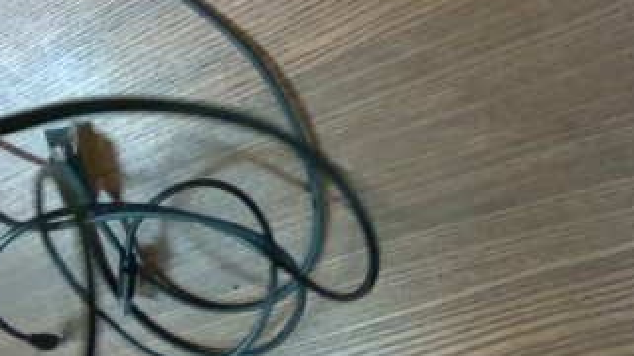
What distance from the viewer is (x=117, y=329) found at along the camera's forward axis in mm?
340

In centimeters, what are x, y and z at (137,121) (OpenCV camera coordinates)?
(-8.4, -2.6, 30.6)

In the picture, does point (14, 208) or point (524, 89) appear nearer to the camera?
point (524, 89)

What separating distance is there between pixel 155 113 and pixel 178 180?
3.3cm

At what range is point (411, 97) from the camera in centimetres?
27.1

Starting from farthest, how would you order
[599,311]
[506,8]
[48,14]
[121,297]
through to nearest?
[121,297] > [48,14] > [599,311] > [506,8]

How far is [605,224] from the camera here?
0.26 meters

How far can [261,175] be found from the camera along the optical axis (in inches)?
11.70

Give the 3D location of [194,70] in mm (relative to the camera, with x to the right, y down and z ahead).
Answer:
(-54, -47, 292)

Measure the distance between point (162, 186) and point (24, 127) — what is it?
7.6 centimetres

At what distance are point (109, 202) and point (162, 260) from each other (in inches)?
1.51

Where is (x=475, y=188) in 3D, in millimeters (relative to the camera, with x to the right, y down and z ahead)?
(68, 5, 274)

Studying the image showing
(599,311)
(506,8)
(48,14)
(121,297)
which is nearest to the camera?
(506,8)

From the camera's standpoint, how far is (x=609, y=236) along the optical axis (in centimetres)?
26.5

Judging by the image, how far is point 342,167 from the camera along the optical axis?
28.6 centimetres

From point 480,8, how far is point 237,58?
4.11 inches

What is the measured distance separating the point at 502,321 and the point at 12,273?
0.843ft

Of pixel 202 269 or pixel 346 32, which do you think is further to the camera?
pixel 202 269

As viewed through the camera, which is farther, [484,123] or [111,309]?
[111,309]

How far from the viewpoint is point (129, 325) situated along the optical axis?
0.34 m

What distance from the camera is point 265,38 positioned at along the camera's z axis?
0.28 m

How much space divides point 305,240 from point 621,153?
14.2 centimetres

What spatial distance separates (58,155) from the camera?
31.7 centimetres
